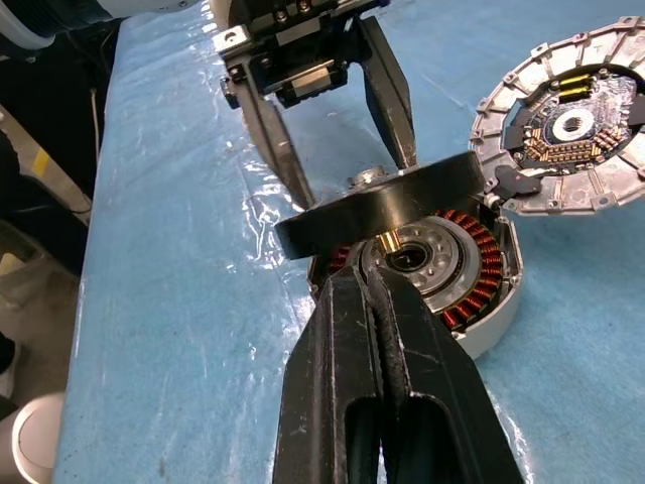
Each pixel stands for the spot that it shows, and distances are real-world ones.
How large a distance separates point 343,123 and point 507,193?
0.179m

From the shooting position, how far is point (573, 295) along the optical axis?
0.597 feet

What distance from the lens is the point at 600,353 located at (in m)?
0.164

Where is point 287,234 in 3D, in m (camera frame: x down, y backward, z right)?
(-0.003, -0.139, -0.011)

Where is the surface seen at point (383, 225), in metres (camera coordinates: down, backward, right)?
(-0.006, -0.126, 0.021)

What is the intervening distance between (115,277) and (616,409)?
29.0cm

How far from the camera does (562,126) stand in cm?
17.6

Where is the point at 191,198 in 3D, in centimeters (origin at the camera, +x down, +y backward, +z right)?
(-3.7, -32.0, -10.2)

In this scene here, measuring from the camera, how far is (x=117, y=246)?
0.993 ft

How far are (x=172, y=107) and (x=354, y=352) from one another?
46.5 cm

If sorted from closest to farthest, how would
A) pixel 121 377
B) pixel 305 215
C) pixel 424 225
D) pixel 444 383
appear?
1. pixel 444 383
2. pixel 305 215
3. pixel 424 225
4. pixel 121 377

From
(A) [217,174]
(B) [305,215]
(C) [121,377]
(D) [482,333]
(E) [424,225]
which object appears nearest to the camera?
(B) [305,215]

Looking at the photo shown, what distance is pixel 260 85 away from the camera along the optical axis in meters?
0.179

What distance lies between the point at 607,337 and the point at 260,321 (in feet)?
0.538

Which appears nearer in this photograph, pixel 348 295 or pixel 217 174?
pixel 348 295

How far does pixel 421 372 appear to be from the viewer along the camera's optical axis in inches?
2.40

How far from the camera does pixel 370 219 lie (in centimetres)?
12.5

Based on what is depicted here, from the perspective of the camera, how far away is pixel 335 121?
1.089 ft

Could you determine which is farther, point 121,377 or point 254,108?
point 121,377

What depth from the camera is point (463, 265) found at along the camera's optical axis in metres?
0.169

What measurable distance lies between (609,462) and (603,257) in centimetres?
9.1

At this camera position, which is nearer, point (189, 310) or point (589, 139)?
point (589, 139)

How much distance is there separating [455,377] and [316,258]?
0.121 meters
